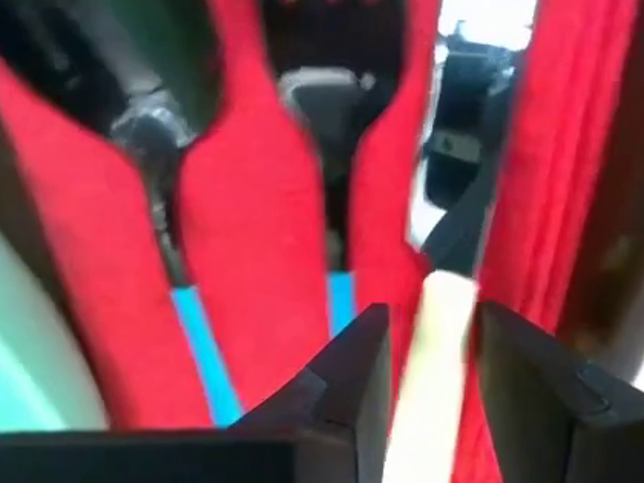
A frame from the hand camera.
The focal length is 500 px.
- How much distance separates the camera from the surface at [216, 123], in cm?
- Around 10 cm
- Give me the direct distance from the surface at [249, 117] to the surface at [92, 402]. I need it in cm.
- Around 8 cm
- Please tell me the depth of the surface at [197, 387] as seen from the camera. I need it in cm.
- Around 14 cm
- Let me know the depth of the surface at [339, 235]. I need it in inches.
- Around 4 in
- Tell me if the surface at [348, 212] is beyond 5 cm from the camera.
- Yes
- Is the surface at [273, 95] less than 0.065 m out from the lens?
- No
